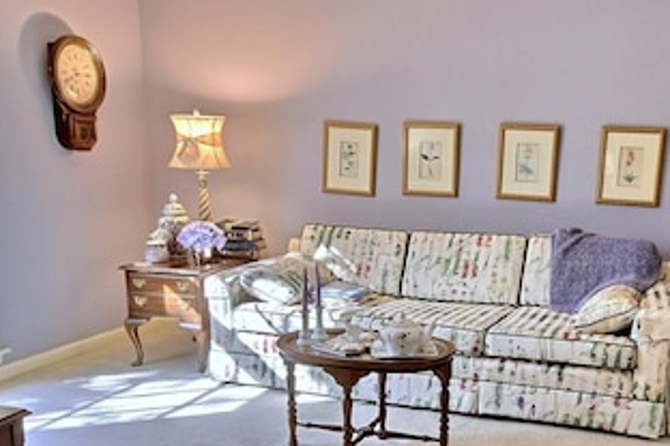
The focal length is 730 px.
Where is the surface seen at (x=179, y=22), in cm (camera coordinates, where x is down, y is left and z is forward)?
(-129, 101, 511)

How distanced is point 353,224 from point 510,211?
1.02 meters

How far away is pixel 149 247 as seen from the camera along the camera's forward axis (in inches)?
174

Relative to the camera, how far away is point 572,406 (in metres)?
3.30

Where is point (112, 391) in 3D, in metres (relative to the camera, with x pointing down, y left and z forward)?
(0.90, 1.18, 3.91)

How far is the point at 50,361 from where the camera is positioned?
4398 mm

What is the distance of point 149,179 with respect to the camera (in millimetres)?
5312

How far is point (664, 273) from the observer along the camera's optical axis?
12.5 ft

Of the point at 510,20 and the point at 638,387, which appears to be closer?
the point at 638,387

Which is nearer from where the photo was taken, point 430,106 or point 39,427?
point 39,427

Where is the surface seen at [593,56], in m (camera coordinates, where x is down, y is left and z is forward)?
(-0.91, -1.45, 4.15)

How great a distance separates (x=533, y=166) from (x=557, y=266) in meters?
0.71

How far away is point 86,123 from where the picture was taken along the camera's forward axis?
463cm

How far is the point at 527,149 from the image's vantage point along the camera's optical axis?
4.33 meters

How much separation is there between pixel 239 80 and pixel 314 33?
0.61m

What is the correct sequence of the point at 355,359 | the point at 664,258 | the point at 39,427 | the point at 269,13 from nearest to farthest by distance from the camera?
the point at 355,359 < the point at 39,427 < the point at 664,258 < the point at 269,13

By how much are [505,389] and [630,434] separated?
600mm

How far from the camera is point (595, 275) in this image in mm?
3761

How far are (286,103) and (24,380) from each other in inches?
90.7

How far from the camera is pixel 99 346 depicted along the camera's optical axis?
4734mm

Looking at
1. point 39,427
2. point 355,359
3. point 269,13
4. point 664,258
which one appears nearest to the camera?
point 355,359

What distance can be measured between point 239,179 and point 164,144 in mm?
605
